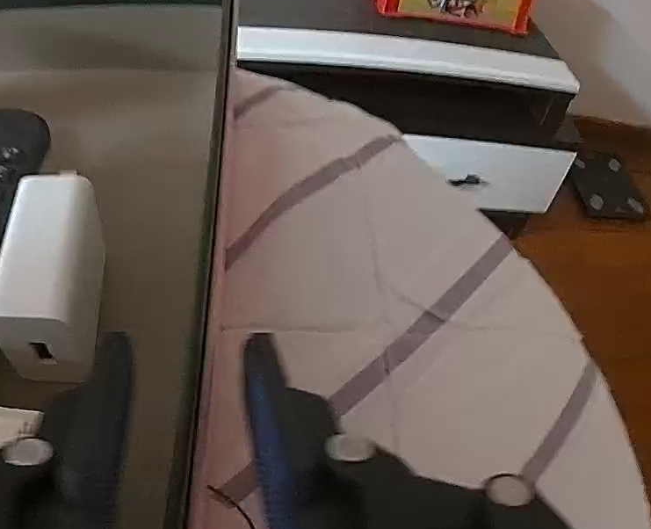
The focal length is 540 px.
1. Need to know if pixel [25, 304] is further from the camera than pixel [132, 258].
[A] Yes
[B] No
[B] No
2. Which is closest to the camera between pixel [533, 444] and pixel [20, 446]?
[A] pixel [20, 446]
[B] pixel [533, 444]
[A] pixel [20, 446]
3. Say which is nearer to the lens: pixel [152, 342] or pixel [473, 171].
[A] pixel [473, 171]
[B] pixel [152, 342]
[B] pixel [152, 342]
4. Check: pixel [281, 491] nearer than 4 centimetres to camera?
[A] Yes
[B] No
[B] No
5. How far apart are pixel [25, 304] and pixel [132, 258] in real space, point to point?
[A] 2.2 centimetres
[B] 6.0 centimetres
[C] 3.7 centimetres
[B] 6.0 centimetres
